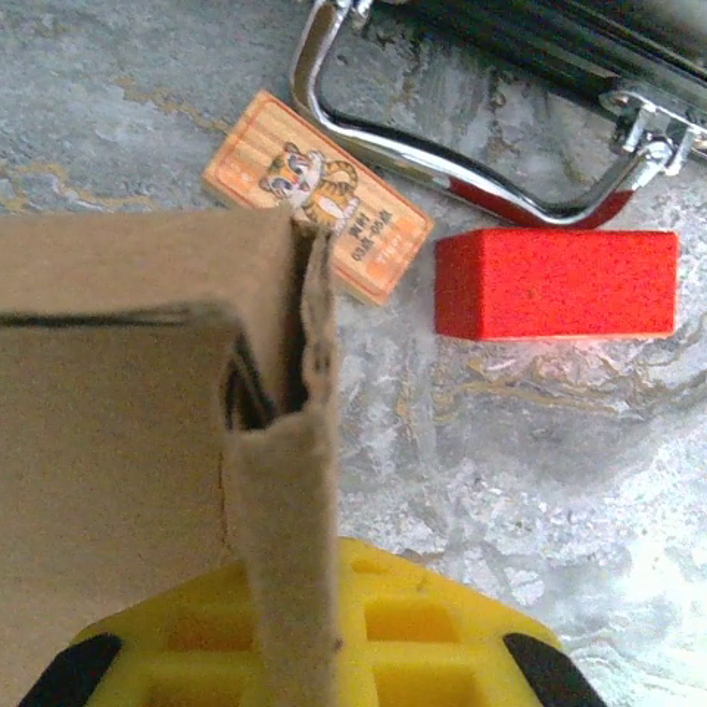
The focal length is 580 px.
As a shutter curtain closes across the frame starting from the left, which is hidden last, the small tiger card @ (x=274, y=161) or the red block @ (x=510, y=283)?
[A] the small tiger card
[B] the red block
B
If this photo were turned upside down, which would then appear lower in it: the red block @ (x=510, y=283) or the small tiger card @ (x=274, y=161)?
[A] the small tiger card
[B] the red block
A
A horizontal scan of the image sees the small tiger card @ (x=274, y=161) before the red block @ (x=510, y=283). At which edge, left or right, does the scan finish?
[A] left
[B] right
B
